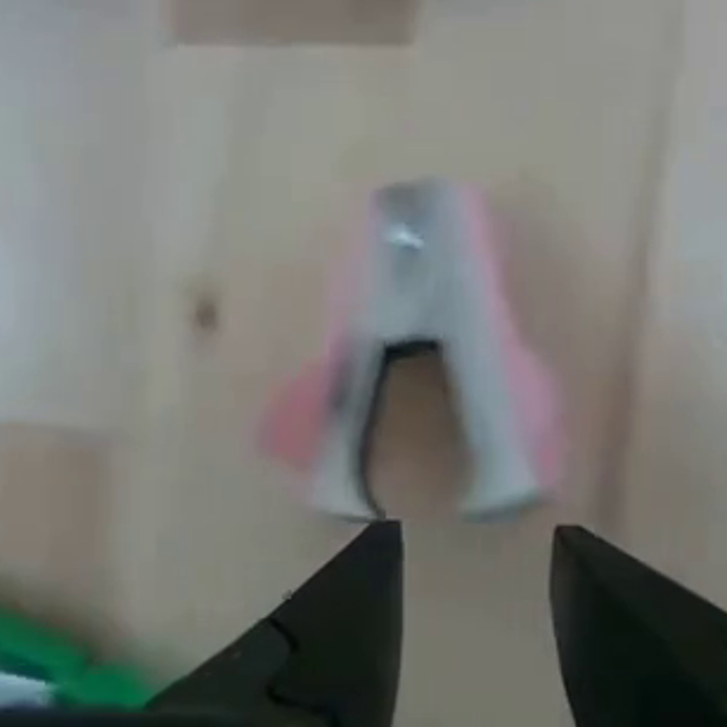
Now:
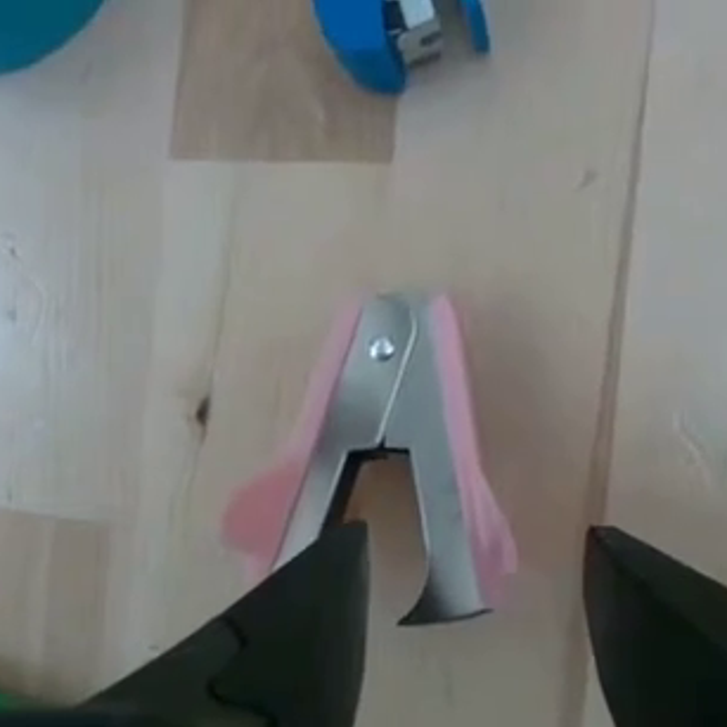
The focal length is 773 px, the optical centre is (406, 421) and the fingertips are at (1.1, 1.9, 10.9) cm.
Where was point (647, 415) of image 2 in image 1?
[681, 316]
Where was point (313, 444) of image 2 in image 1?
[339, 345]
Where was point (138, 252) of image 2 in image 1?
[135, 145]
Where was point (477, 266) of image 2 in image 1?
[503, 154]
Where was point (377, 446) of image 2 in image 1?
[407, 343]
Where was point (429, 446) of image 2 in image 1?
[461, 342]
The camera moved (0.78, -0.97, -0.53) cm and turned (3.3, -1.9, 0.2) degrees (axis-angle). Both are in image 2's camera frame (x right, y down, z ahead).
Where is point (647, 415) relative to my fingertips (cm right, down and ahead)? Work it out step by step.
In image 1: (681, 316)
Lens distortion: small
With the camera's turn undone = (681, 316) rotated by (-3.3, 1.9, -0.2) degrees = (708, 359)
Parallax in x = 708 - 647 = 61 px
Pixels from centre = 708 - 406 = 302 px
Depth = (focal length · move right - pixels from centre · move ahead) / parallax = (773 · 0.78 - 302 · (-0.53)) / 61 = (602.94 - (-160.06)) / 61 = 763 / 61 = 12.5 cm
Right of the camera = (x - centre x) · depth / focal length = (647 - 406) · 12.5 / 773 = 3.9 cm
Down from the camera = (y - centre y) · depth / focal length = (415 - 421) · 12.5 / 773 = -0.1 cm
From the fingertips = (right, down, depth) - fingertips = (3.9, -0.1, 12.5) - (1.1, 1.9, 10.9) = (2.8, -2.0, 1.6) cm
Between the fingers? no
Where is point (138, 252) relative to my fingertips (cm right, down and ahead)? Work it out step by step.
In image 1: (135, 145)
Lens distortion: small
With the camera's turn undone = (135, 145) rotated by (-3.3, 1.9, -0.2) degrees = (167, 198)
Parallax in y = 198 - 252 = -54 px
Pixels from centre = 198 - 421 = -223 px
Depth = (focal length · move down - pixels from centre · move ahead) / parallax = (773 · (-0.97) - (-223) · (-0.53)) / (-54) = (-749.81 - 118.19) / (-54) = -868 / (-54) = 16.1 cm
Right of the camera = (x - centre x) · depth / focal length = (138 - 406) · 16.1 / 773 = -5.6 cm
Down from the camera = (y - centre y) · depth / focal length = (252 - 421) · 16.1 / 773 = -3.5 cm
From the fingertips = (right, down, depth) - fingertips = (-5.6, -3.5, 16.1) - (1.1, 1.9, 10.9) = (-6.7, -5.4, 5.2) cm
Between the fingers? no
